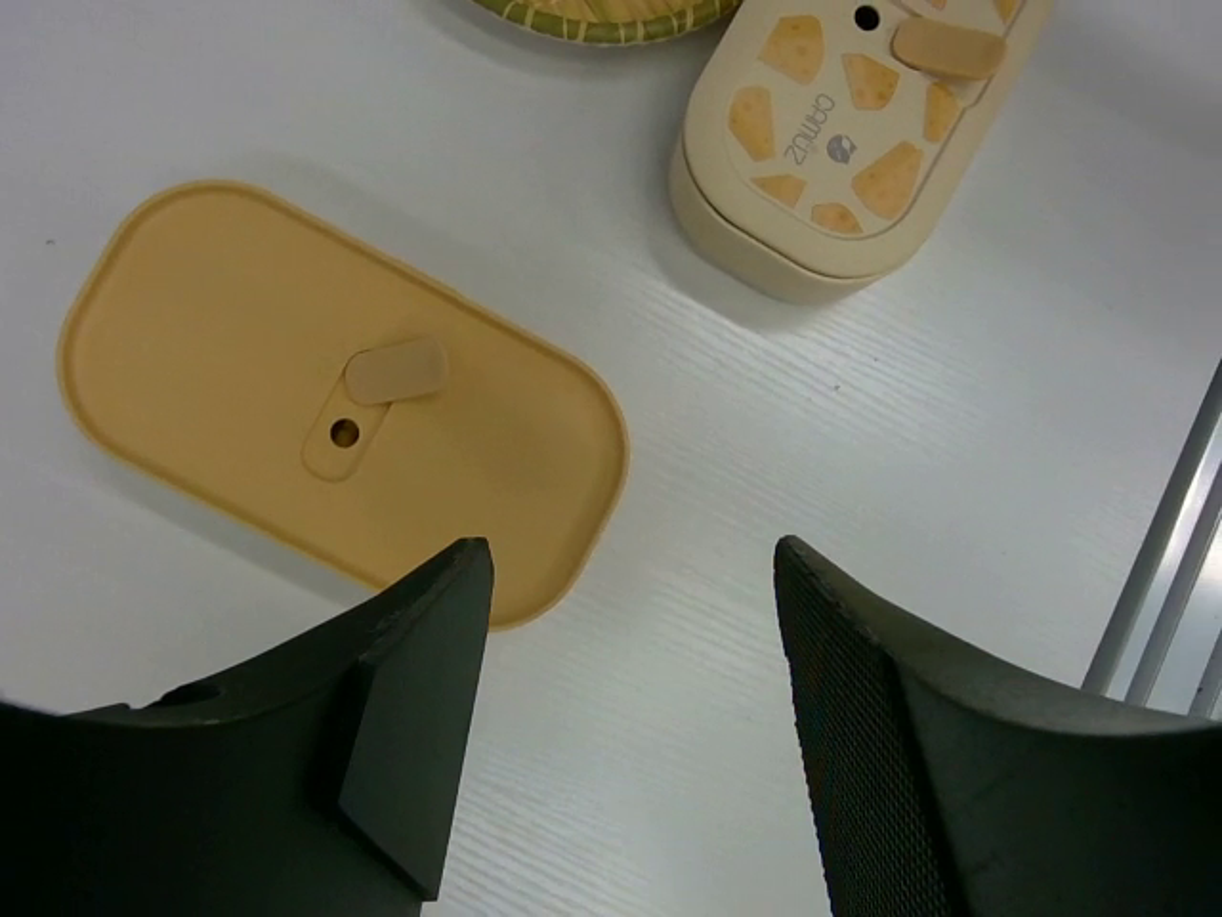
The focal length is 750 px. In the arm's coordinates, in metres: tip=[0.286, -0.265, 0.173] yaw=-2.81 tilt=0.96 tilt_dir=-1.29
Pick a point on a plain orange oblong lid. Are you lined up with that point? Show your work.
Plain orange oblong lid: pixel (327, 384)
Where the gripper would land if lowered vertically: (604, 543)
Gap right in the image ≈ -0.094 m
Gap up in the image ≈ 0.052 m
Image right, in the arm's axes = (cos(yaw), sin(yaw)) = (cos(-2.81), sin(-2.81)) = (-0.946, -0.326)
Image up, in the arm's axes = (-sin(yaw), cos(yaw)) = (0.326, -0.946)
Move = gap right · image right + gap up · image up = -0.094 · (-0.946, -0.326) + 0.052 · (0.326, -0.946) = (0.106, -0.019) m
Goal = tip + move = (0.286, -0.265) + (0.106, -0.019) = (0.392, -0.284) m
Distance to move = √(0.106² + (-0.019)²) = 0.108 m
Lined up (within 0.02 m)? 0.108 ≥ 0.02, so no
